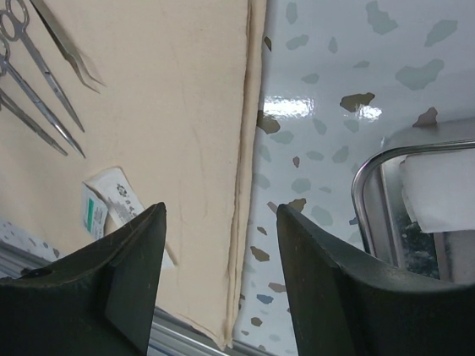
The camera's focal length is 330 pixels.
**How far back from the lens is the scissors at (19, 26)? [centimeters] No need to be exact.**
31

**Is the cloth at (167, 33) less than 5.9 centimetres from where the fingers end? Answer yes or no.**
no

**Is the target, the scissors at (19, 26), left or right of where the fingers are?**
left

